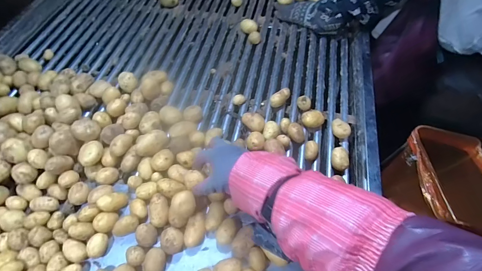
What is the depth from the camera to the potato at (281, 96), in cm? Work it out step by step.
Edge pixels: (269, 104), (290, 92)
Actual size across the line of sight: about 5.8 cm
Size in pixels = sqrt((290 - 269)^2 + (104 - 92)^2) = 24 px
Focal length: about 270 px
Distance = focal length * actual size / size in pixels = 270 * 5.8 / 24 = 65.2 cm
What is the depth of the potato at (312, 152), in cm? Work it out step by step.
Edge pixels: (311, 140), (311, 161)
Actual size across the line of sight: about 4.5 cm
Size in pixels = 161 - 140 = 21 px
Distance = focal length * actual size / size in pixels = 270 * 4.5 / 21 = 57.9 cm
